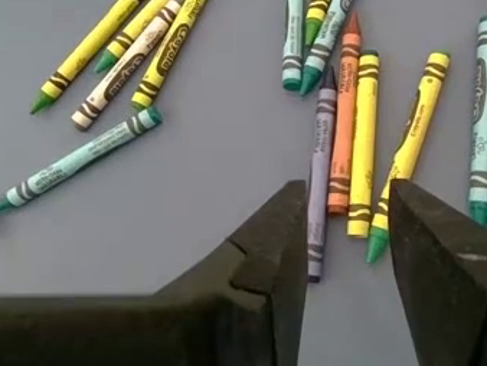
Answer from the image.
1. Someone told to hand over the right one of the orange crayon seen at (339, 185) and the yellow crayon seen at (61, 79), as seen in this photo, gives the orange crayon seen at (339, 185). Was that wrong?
no
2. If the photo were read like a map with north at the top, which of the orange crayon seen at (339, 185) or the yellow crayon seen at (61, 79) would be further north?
the yellow crayon
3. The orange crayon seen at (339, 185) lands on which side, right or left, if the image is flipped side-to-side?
left
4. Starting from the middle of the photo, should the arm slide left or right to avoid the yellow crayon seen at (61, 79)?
right
